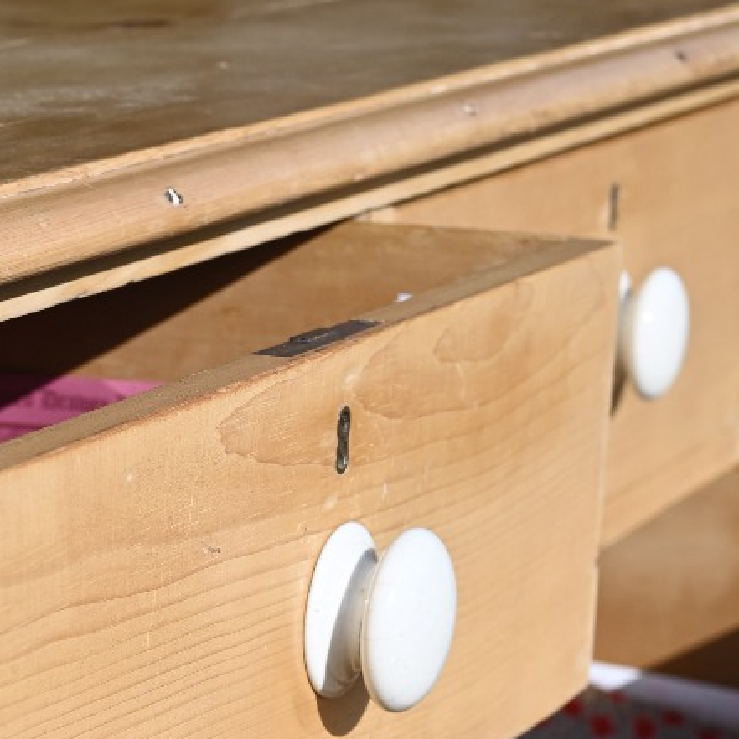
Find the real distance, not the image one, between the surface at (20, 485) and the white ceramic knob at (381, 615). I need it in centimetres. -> 19.1
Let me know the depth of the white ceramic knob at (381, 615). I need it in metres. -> 1.175
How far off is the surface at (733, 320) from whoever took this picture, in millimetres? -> 1632
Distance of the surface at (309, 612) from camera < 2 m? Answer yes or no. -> yes
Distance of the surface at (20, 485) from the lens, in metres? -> 1.020
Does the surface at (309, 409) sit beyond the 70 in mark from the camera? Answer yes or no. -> no
